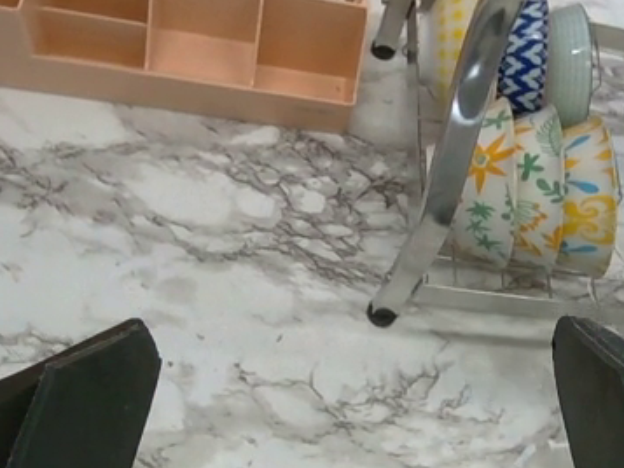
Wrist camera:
From the lens, the spot at pixel 495,110 is about 17.7 inches away.
The distance from the spot at pixel 387,435 to the spot at pixel 338,280 is 4.8 inches.
The 3D distance between the spot at pixel 495,110 and the spot at pixel 21,353 comes to 13.9 inches.
From where the picture was taken, the spot at pixel 287,163 is about 22.4 inches away.
When the spot at pixel 338,280 and the spot at pixel 485,20 are compared by camera distance, the farther is the spot at pixel 338,280.
As the crow flies, the spot at pixel 247,229 to the spot at pixel 485,20 is 10.7 inches.
The spot at pixel 21,353 appears at a camera distance of 18.6 inches.
Measured from the camera, the spot at pixel 387,435 is 18.8 inches away.
